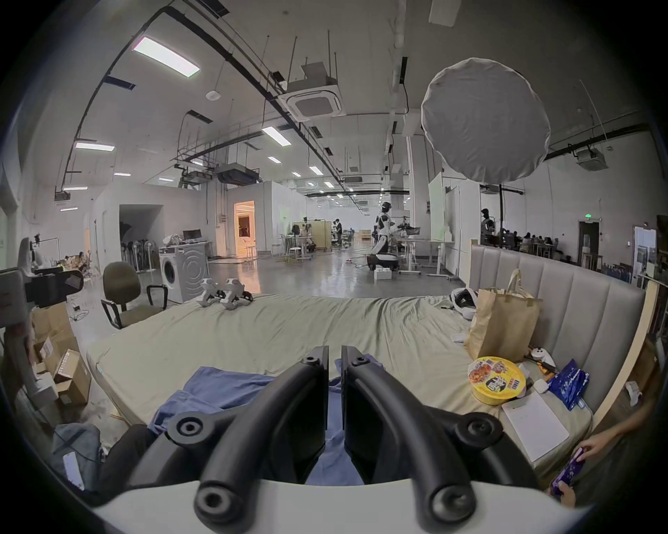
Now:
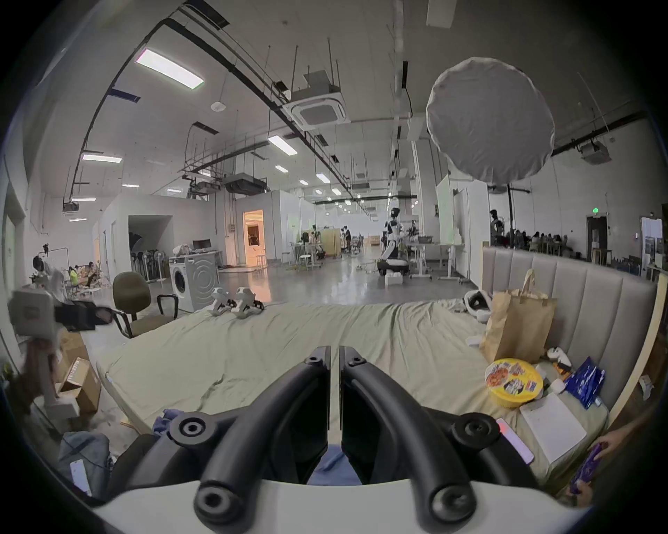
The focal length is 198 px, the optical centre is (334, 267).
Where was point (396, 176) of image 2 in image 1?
[390, 171]
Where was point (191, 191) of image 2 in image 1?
[183, 180]
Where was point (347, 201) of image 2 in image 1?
[339, 194]
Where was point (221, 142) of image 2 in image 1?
[214, 131]
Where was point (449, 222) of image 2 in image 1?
[440, 219]
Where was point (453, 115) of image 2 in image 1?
[448, 113]
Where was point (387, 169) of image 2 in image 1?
[380, 164]
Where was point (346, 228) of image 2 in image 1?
[337, 222]
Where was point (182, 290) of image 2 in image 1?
[171, 281]
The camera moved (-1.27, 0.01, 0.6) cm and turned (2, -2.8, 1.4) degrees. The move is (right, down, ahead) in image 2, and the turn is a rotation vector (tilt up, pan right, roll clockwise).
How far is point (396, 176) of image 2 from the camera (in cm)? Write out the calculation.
Match in image 1: (390, 171)
Lens distortion: too large to triangulate
Depth by eye ≈ 670.8 cm
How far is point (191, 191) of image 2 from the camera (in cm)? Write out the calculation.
Match in image 1: (183, 180)
Lens distortion: too large to triangulate
Depth by eye ≈ 598.7 cm
